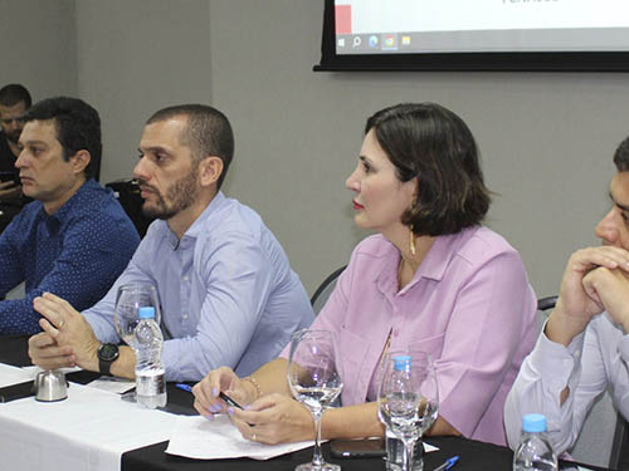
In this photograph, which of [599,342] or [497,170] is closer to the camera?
[599,342]

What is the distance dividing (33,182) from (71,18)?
4.30 meters

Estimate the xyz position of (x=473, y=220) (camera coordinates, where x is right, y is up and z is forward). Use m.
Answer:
(0.31, 0.03, 2.05)

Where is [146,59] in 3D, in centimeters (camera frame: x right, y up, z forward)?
(-108, 114, 660)

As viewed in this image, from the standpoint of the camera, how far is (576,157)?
3628mm

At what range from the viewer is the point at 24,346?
2423mm

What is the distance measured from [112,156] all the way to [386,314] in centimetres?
505

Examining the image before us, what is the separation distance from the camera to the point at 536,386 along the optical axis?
5.81ft

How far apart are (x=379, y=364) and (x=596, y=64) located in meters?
1.83

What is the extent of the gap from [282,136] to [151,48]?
2.41 meters

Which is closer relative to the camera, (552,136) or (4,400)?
(4,400)

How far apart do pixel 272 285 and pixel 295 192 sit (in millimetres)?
2007

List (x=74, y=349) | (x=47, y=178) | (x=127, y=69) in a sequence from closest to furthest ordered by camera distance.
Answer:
(x=74, y=349)
(x=47, y=178)
(x=127, y=69)

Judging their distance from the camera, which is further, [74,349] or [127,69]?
[127,69]

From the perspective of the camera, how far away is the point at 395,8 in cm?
395

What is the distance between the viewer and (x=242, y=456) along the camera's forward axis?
5.37ft

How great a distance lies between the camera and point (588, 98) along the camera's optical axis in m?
3.58

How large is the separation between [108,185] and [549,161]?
9.25 feet

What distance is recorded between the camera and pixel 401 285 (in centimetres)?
213

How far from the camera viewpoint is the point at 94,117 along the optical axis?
3076mm

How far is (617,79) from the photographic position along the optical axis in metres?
3.50

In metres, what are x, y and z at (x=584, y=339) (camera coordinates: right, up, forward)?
(0.48, -0.19, 1.89)

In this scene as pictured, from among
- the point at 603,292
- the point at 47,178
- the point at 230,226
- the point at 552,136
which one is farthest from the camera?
the point at 552,136
